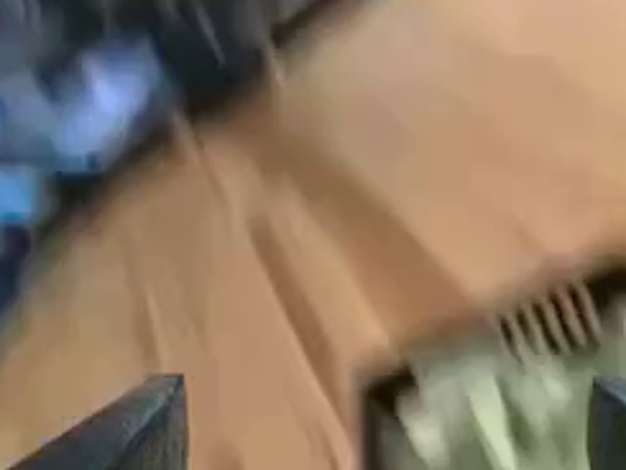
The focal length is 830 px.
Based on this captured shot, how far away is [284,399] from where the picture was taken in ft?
1.426

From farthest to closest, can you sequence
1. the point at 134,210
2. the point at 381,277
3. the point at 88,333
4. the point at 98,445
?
the point at 134,210 > the point at 88,333 > the point at 381,277 > the point at 98,445

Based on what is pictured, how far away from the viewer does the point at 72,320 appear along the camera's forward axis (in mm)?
660

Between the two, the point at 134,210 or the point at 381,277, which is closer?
the point at 381,277

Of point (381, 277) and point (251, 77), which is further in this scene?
point (251, 77)

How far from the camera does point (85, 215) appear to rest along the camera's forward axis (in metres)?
0.816

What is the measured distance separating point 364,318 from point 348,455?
0.086 metres

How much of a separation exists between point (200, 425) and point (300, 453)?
0.272ft

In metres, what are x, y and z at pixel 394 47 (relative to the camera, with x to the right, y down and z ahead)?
(0.065, -0.148, 0.667)

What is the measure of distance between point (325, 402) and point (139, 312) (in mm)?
230

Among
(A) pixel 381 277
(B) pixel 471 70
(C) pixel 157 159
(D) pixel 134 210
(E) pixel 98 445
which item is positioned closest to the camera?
(E) pixel 98 445

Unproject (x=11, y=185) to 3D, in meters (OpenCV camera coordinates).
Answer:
(-0.295, -0.048, 0.820)

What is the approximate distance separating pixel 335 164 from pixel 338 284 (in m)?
0.130

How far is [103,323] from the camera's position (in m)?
0.625

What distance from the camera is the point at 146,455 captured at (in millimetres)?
86

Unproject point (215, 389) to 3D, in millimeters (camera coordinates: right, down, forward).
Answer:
(-56, 89, 476)

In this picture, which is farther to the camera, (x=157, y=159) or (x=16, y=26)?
(x=157, y=159)

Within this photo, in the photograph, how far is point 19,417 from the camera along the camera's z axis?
0.598 m

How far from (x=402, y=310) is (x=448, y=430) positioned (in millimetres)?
143

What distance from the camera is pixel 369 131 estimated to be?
59.1 centimetres

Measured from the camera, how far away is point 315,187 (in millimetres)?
578

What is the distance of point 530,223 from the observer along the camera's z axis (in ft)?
1.373

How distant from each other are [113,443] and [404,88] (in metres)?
0.545
